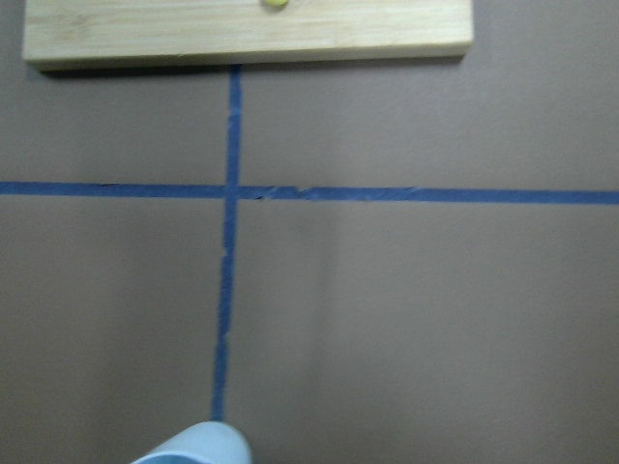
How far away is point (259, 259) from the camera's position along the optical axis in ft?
1.070

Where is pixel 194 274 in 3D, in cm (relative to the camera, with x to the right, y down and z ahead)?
(-8.5, 3.2, 32.6)

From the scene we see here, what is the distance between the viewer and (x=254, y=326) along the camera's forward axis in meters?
0.322

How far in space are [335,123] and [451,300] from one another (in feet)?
0.507

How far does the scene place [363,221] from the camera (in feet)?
1.072

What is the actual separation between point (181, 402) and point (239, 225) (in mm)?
133

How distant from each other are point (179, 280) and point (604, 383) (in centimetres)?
31.1

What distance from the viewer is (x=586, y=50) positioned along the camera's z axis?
13.12 inches

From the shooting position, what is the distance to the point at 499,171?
327mm

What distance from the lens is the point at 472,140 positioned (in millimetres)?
330

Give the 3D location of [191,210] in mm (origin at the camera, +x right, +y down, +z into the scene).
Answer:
(-88, -15, 331)

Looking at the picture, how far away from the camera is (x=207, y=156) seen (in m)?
0.334

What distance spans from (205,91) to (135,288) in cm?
15.6

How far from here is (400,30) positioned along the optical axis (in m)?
0.320

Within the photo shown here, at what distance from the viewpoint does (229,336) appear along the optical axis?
0.322m

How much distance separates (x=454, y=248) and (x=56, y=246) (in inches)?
11.49

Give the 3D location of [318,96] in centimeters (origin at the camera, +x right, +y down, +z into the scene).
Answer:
(0.6, -10.1, 33.6)

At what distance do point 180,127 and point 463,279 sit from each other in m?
0.237
